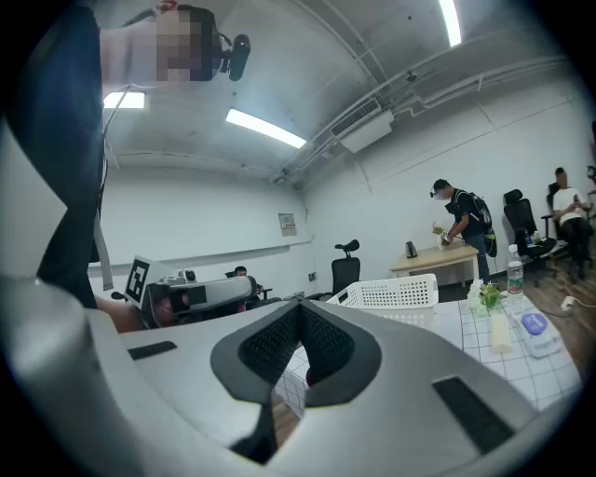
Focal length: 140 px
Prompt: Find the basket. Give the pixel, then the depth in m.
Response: (396, 294), 0.50 m

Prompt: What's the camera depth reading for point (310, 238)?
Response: 3.87 m.

